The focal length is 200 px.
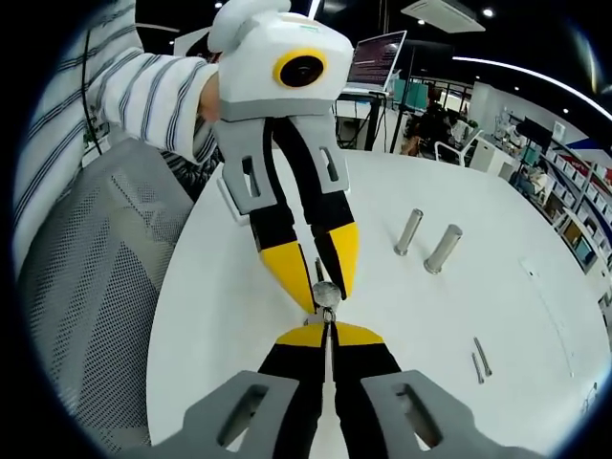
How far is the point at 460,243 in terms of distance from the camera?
0.267 m

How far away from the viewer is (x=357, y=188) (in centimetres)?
35.6

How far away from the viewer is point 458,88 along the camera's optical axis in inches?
138.31

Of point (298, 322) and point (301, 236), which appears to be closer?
point (298, 322)

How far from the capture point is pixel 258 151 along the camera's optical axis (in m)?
0.109

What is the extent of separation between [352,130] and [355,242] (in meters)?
2.518

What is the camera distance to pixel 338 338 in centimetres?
9.3

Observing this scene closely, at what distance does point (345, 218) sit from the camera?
124 millimetres

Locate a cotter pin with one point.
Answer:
[329,316]

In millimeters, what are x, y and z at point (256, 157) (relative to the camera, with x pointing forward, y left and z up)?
(108, 36, 44)

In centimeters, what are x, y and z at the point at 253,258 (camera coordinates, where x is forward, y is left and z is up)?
(21.8, 7.3, -2.9)

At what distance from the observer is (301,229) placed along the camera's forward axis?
26.0cm

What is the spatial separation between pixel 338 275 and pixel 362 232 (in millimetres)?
150

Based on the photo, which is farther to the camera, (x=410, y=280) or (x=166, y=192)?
(x=166, y=192)

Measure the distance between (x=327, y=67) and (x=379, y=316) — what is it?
200mm

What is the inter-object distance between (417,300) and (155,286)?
319mm

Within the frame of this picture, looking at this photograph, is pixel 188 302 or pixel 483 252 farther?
pixel 483 252

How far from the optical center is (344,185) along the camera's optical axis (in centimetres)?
12.8
